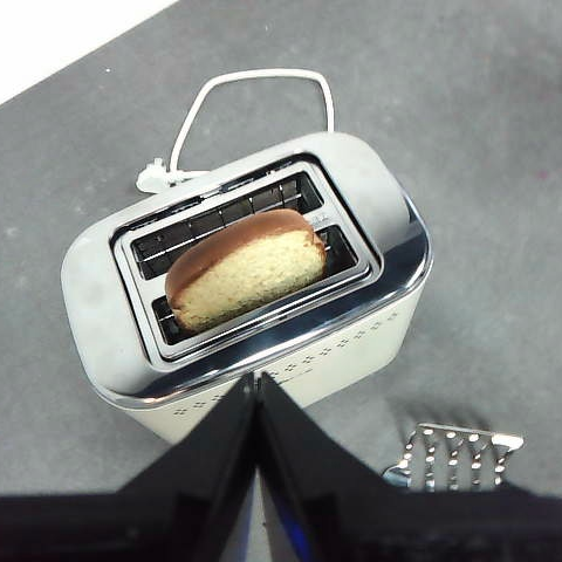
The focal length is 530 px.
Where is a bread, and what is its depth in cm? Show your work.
Pixel: (266, 256)
Edge pixels: (167, 300), (315, 234)
Size in the image = √((315 − 167)² + (300 − 234)²) = 162 px
Actual size ≈ 10.1 cm
Distance = focal length × actual size / size in the image = 530 × 10.1 / 162 = 33.0 cm
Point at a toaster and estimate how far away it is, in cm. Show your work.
Pixel: (336, 330)
Edge pixels: (81, 360), (422, 221)
Size in the image = √((422 − 81)² + (360 − 221)²) = 368 px
Actual size ≈ 24.1 cm
Distance = focal length × actual size / size in the image = 530 × 24.1 / 368 = 34.7 cm
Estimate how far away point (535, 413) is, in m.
0.466
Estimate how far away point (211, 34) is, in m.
0.723
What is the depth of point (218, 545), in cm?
8.0
